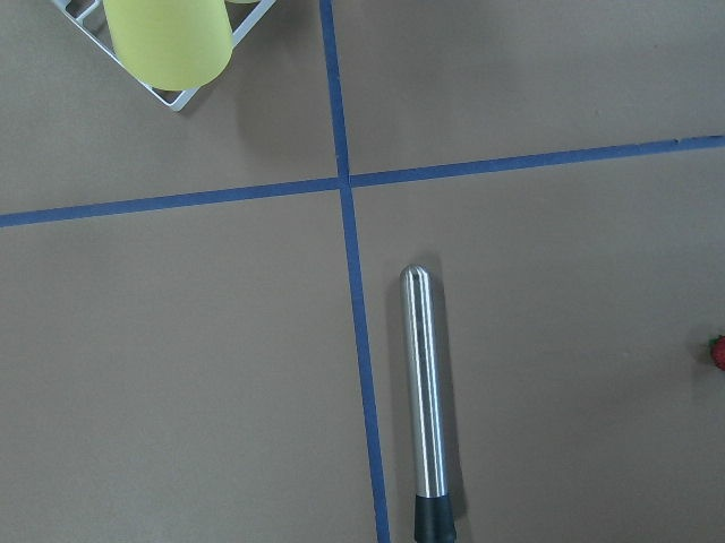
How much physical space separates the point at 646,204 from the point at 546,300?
0.360 feet

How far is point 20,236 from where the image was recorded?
1.399ft

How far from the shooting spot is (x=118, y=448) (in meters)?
0.421

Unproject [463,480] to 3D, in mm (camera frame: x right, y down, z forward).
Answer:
(79, 162, 415)

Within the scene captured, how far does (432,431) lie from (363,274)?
13.2 centimetres

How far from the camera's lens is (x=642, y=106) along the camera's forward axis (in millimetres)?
417

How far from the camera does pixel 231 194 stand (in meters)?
0.423

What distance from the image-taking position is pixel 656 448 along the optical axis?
41.2 cm

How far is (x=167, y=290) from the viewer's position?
423 millimetres

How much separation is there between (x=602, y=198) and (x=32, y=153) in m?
0.460

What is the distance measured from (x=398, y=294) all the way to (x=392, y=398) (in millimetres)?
83

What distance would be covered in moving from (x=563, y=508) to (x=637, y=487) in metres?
0.060

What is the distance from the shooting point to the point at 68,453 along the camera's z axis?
0.422m

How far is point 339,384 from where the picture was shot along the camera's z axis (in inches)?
16.48

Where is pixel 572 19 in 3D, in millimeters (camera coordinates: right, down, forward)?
(167, -204, 420)

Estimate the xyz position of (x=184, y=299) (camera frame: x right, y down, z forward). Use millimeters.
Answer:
(-144, 20, 423)

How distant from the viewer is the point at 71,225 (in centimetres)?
42.6

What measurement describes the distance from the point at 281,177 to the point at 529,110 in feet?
0.672
